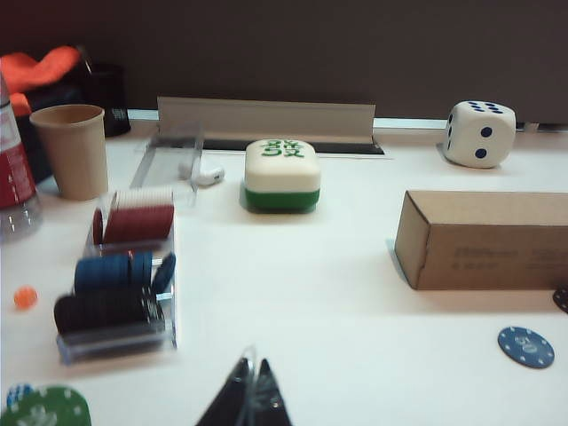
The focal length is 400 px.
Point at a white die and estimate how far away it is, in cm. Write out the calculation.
Location: (480, 133)
Opposite edges: (474, 168), (486, 101)
Span in pixels = √((486 - 474)² + (168 - 101)²) = 68 px
Physical span ≈ 10.6 cm
Depth = focal length × physical span / span in pixels = 400 × 10.6 / 68 = 62.4 cm
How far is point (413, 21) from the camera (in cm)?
66.5
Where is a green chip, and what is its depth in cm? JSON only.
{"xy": [44, 408], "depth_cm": 23.7}
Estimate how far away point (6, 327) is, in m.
0.30
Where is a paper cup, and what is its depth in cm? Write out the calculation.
Location: (75, 149)
Opposite edges: (66, 105), (71, 200)
Span in pixels = √((71 - 66)² + (200 - 105)²) = 95 px
Physical span ≈ 10.9 cm
Depth = focal length × physical span / span in pixels = 400 × 10.9 / 95 = 45.9 cm
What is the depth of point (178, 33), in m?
0.66
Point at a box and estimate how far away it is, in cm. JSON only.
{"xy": [484, 240], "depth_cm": 33.5}
